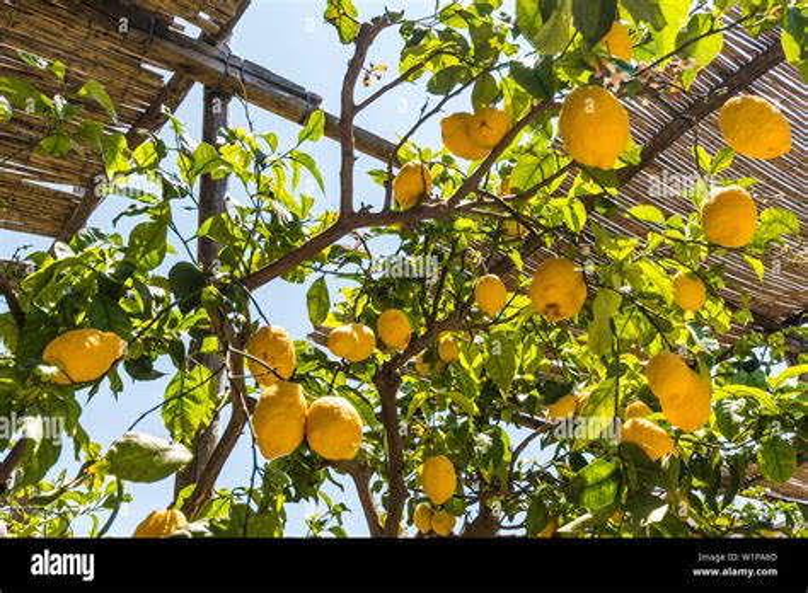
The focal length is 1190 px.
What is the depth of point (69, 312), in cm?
163.2
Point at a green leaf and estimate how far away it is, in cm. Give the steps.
Position in the image: (145, 457)
Edges: (104, 459), (191, 457)
Apparent size = √((191 - 104)² + (459 - 457)²) = 87 px
True size ≈ 9.9 cm
Depth = focal length × true size / apparent size = 1190 × 9.9 / 87 = 135.4 cm
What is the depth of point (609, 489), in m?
1.530
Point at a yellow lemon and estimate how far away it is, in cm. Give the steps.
Position in the image: (594, 126)
Edges: (582, 87), (607, 167)
Apparent size = √((607 - 582)² + (167 - 87)²) = 84 px
True size ≈ 10.6 cm
Depth = focal length × true size / apparent size = 1190 × 10.6 / 84 = 150.2 cm
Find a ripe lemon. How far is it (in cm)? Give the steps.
Position in the image: (82, 355)
Edges: (46, 362), (125, 345)
Apparent size = √((125 - 46)² + (362 - 345)²) = 81 px
True size ≈ 10.2 cm
Depth = focal length × true size / apparent size = 1190 × 10.2 / 81 = 149.9 cm
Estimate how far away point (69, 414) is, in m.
1.492
